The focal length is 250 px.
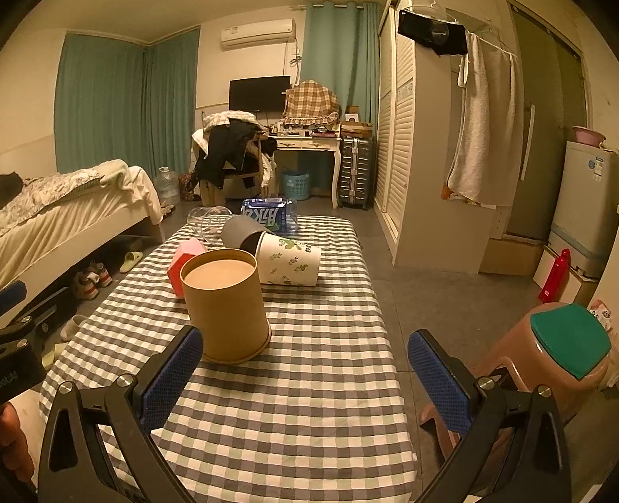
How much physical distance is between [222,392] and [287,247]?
191 millimetres

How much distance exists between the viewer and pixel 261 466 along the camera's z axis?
127 mm

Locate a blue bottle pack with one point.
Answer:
[268, 219]

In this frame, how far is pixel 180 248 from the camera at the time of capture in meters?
0.316

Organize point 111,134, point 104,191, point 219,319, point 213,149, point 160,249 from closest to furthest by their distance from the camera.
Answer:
1. point 219,319
2. point 160,249
3. point 104,191
4. point 213,149
5. point 111,134

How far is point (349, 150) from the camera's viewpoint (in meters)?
2.213

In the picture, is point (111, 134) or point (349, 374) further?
point (111, 134)

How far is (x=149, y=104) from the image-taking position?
2608mm

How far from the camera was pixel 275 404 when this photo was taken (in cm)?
18.1

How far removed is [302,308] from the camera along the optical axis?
29.9 centimetres

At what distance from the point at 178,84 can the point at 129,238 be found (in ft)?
7.929

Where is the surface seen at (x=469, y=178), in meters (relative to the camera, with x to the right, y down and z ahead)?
(0.855, -0.395, 1.074)

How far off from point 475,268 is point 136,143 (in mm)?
4208

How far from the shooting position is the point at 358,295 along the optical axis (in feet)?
1.066

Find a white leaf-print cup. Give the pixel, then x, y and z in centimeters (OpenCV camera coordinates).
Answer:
[288, 259], at (-2.7, 1.0, 30.9)

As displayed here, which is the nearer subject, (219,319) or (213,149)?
(219,319)

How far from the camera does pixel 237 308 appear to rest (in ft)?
0.657

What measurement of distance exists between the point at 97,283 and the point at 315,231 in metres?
1.379

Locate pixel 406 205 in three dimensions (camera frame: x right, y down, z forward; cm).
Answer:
(52.9, -25.0, 125.8)
